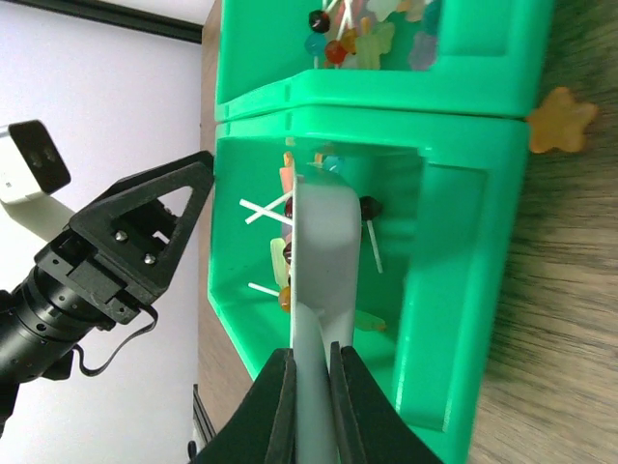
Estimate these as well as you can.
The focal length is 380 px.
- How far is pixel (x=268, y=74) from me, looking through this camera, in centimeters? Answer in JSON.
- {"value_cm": 23.8}
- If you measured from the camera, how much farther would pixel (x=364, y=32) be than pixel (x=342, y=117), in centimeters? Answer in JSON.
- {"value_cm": 9.5}
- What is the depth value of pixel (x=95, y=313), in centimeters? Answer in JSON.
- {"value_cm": 24.8}
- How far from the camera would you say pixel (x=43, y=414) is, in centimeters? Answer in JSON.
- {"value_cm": 67.2}
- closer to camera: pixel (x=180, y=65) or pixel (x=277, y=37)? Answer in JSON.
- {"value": "pixel (x=277, y=37)"}
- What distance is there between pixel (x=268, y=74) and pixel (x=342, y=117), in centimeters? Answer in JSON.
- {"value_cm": 14.6}
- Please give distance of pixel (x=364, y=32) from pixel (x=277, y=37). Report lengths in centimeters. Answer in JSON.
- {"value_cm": 6.0}
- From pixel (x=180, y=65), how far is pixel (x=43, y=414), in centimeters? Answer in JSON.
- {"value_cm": 70.6}
